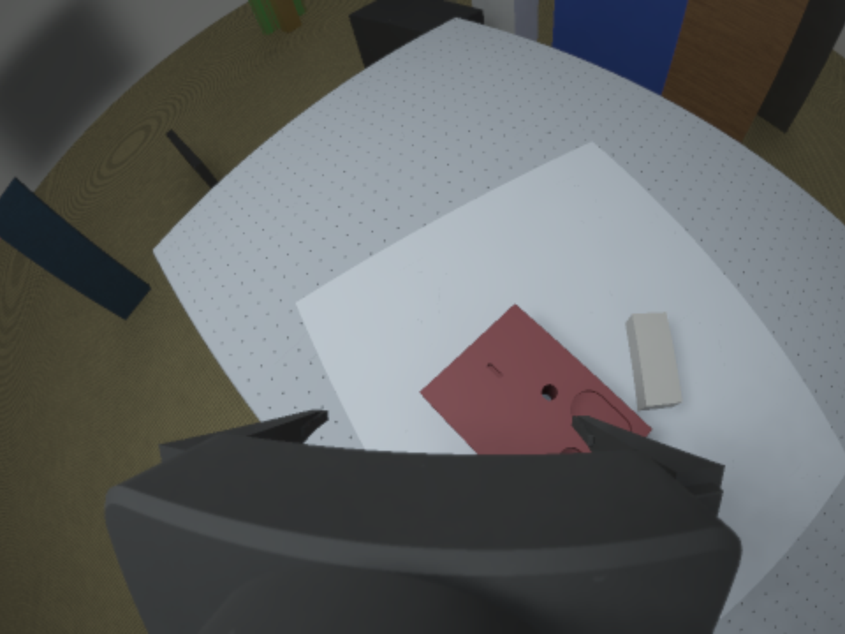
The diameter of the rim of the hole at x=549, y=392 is 1.1 centimetres.
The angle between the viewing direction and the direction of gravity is 25°.
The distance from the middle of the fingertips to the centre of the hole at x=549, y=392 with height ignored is 6.6 centimetres.
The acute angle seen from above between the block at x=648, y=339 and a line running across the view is 89°.
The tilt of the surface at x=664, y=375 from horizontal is 0°.
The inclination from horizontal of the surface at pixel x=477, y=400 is 0°.
